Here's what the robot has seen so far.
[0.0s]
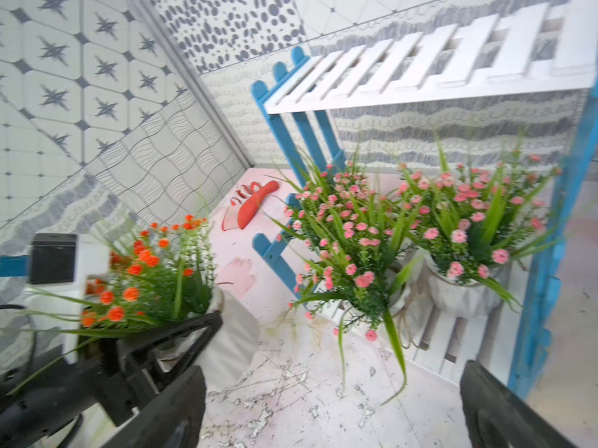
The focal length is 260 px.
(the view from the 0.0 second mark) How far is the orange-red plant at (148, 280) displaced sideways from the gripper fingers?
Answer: 15 centimetres to the left
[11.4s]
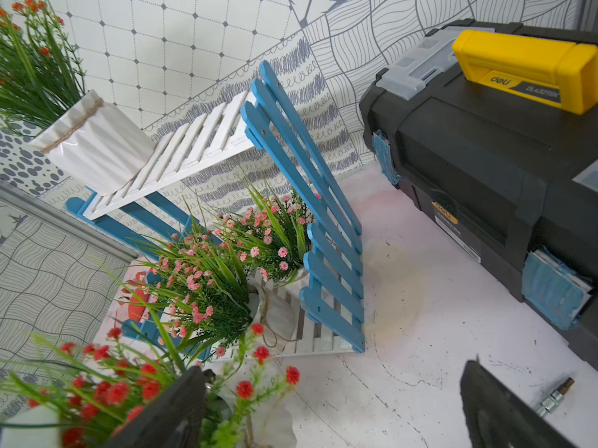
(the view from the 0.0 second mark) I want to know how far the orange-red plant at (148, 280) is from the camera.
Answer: around 22 centimetres
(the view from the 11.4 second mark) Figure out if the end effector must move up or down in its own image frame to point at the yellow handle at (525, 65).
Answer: up
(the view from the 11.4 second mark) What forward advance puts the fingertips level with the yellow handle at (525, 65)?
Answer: around 19 centimetres
